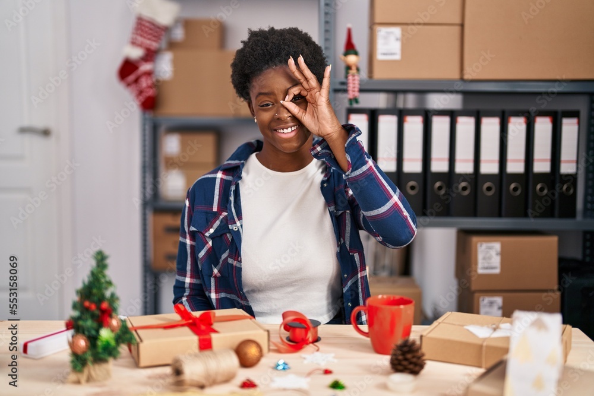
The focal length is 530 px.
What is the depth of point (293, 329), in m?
0.868
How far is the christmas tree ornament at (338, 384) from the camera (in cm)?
70.6
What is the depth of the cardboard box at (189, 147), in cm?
261.5
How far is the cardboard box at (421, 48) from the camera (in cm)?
185.3
